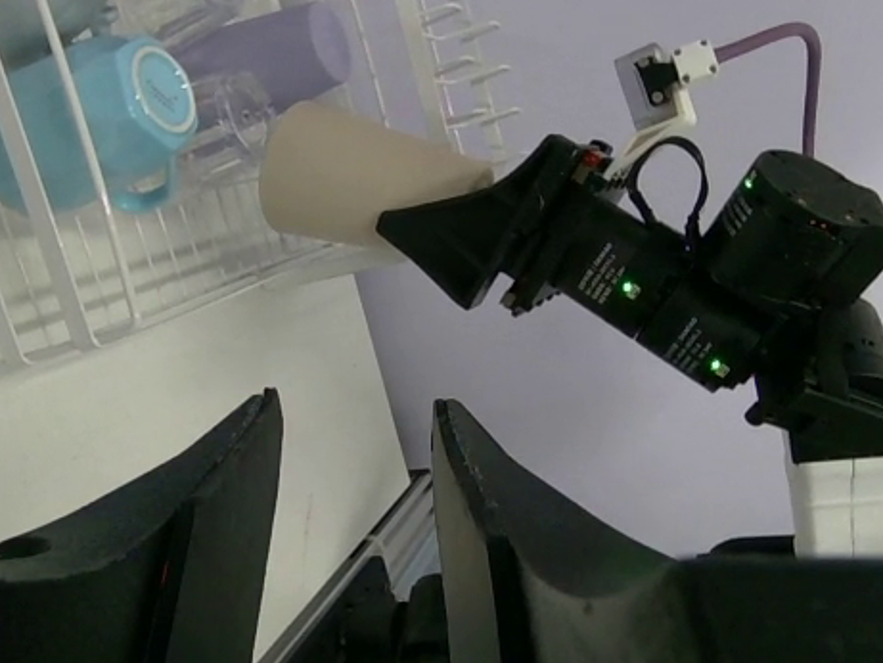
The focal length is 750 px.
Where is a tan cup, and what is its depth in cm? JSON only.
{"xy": [338, 169], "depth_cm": 44.4}
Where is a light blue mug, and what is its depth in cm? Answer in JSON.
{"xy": [133, 89], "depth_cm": 37.8}
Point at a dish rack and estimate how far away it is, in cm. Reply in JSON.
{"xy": [62, 284], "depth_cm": 38.5}
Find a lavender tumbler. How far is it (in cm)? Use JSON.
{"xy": [295, 48], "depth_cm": 53.1}
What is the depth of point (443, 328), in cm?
92.1
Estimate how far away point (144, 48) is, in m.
0.391
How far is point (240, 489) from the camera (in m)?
0.108
